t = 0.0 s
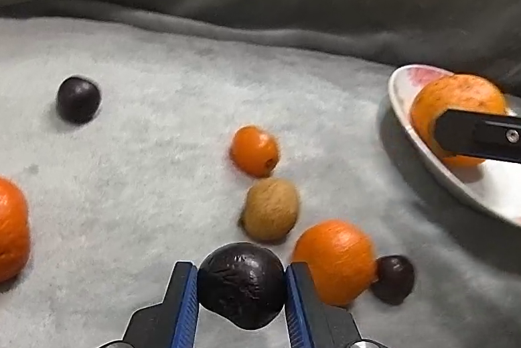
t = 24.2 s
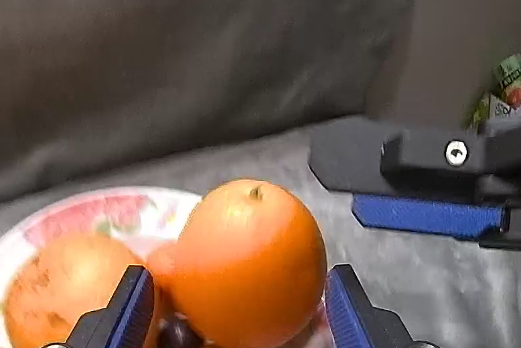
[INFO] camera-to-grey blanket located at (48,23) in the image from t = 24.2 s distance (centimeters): 20.8
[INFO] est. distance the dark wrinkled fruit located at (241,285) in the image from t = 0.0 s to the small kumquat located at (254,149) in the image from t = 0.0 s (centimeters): 11.1
